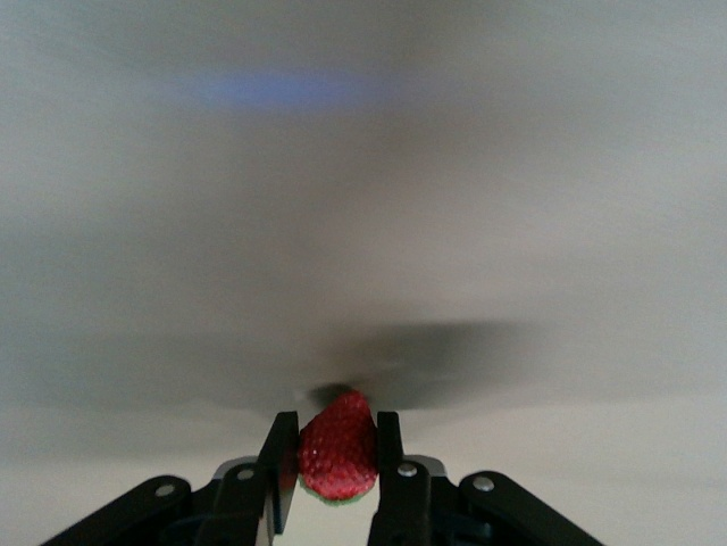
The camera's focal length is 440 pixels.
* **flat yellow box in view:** false
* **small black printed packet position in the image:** not visible
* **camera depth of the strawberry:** 14.4 cm
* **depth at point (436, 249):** 12.3 cm
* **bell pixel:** no bell in view
